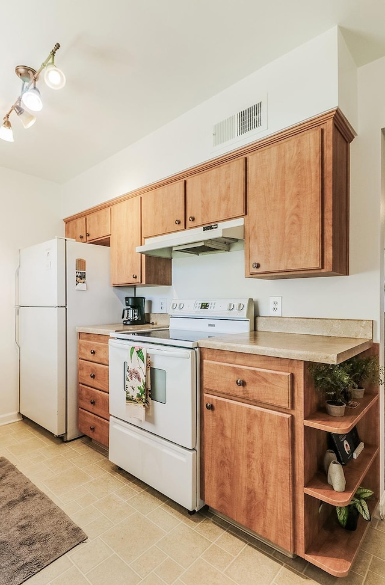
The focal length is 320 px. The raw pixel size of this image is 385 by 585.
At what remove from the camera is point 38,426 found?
3.03 metres

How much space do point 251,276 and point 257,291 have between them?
1.01ft

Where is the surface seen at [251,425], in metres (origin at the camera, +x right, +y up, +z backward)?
(0.27, -0.62, -1.49)

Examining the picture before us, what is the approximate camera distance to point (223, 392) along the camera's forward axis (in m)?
1.61

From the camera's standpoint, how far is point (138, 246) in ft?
8.51

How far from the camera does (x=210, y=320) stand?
2352 mm

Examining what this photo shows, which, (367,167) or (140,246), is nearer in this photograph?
(367,167)

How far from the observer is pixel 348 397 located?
1.57 meters

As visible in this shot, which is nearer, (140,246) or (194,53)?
(194,53)

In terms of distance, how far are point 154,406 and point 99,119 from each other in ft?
6.85

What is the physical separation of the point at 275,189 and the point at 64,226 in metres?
2.75

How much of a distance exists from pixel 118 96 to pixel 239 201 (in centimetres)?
108

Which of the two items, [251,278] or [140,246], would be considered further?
[140,246]

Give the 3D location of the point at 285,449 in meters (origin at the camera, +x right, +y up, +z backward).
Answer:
(0.40, -0.67, -1.37)

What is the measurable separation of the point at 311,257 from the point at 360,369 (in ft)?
2.08

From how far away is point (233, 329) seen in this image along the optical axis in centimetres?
219

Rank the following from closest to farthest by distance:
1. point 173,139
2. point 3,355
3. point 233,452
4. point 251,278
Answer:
point 233,452
point 251,278
point 173,139
point 3,355

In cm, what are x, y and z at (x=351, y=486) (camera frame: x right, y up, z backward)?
(69, -84, -137)

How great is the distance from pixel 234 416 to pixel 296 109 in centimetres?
165

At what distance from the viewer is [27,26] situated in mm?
1558

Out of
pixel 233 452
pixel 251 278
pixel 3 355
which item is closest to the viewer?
pixel 233 452

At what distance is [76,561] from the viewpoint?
1.45 meters

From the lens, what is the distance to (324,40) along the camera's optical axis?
1632mm
